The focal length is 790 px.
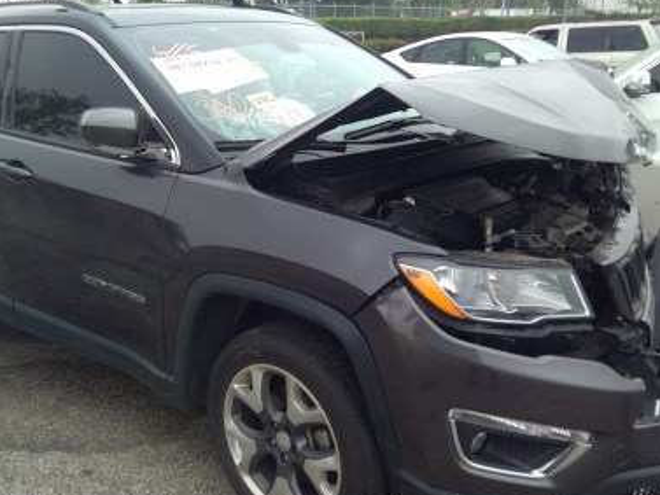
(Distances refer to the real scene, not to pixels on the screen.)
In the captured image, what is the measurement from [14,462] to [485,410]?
2141 mm

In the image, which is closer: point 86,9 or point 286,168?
point 286,168

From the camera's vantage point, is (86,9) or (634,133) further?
(86,9)

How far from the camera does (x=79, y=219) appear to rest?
10.3 feet

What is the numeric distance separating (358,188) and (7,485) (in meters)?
1.85

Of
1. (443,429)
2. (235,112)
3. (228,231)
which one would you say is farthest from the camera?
(235,112)

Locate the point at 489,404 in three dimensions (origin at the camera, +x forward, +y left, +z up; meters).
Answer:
(2.17, -0.44, -0.43)

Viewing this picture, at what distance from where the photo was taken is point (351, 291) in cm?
233

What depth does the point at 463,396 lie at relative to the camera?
2.18 m

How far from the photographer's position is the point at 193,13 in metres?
3.65

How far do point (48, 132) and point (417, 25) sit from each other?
4180 cm

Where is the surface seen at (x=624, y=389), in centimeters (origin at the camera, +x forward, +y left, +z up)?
(217, -80, -39)

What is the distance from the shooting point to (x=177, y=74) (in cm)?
311

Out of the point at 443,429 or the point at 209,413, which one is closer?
the point at 443,429

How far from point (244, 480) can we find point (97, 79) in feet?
5.53

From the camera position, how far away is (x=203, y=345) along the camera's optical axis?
2866 millimetres

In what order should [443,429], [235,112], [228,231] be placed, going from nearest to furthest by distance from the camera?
[443,429] < [228,231] < [235,112]

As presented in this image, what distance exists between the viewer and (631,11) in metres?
71.8

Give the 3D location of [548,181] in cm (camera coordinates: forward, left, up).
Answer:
(315, -86, 26)

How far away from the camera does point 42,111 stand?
11.2ft

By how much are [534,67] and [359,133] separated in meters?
0.70

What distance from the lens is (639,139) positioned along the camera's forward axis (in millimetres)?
2654

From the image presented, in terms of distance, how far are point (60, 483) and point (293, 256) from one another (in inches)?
59.1
